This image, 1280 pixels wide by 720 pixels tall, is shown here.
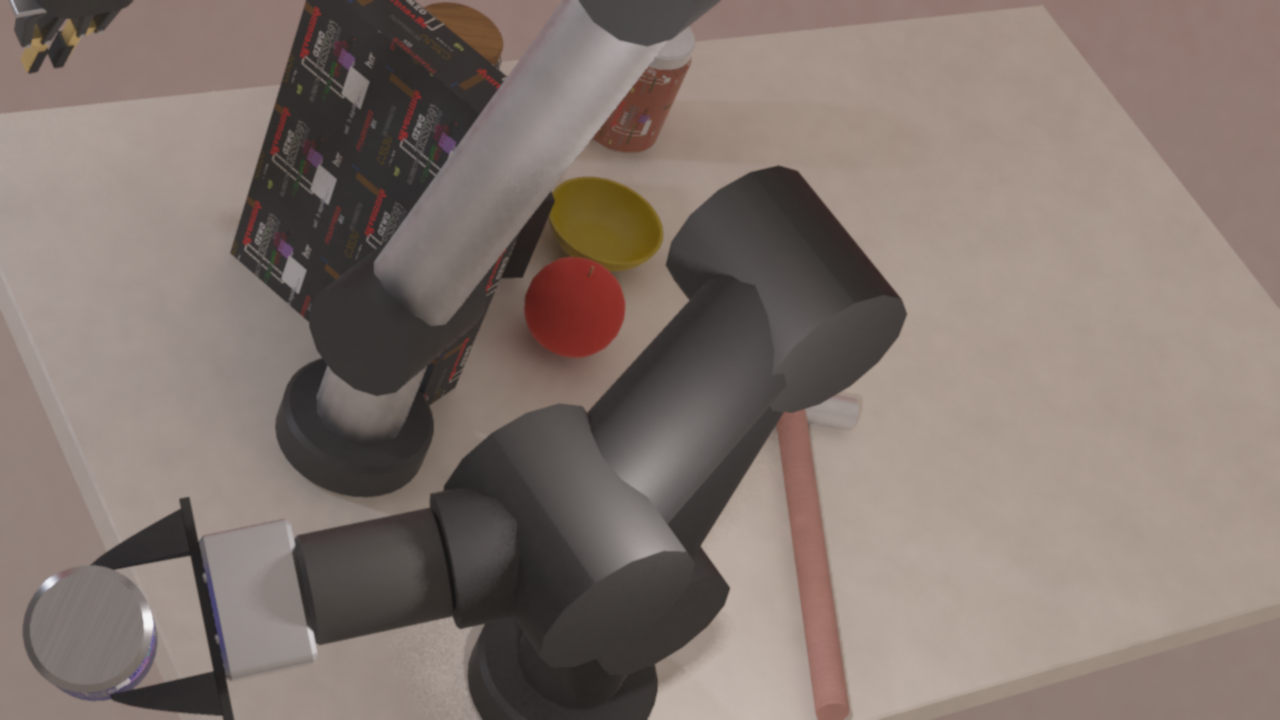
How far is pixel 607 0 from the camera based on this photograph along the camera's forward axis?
148.4cm

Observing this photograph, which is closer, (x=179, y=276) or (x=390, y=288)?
(x=390, y=288)

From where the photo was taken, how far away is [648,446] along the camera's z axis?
141.0 centimetres

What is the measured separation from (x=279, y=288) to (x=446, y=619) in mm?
316

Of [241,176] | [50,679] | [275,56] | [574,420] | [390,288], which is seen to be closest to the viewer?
[50,679]

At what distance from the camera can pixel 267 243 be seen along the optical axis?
6.364ft

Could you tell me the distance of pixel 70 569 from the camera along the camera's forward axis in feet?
4.316

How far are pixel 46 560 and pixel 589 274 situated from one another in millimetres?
1101

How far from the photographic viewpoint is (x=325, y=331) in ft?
5.795

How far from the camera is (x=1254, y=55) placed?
14.174 feet

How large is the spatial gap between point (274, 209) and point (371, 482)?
0.232 meters

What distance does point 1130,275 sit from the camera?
7.618 feet

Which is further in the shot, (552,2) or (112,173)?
(552,2)

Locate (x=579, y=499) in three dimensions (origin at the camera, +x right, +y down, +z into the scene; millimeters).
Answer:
(-33, 76, 1375)

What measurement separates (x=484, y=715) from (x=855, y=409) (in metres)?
0.460

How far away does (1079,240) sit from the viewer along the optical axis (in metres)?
2.332

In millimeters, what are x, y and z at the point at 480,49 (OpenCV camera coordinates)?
(-131, -255, 2082)
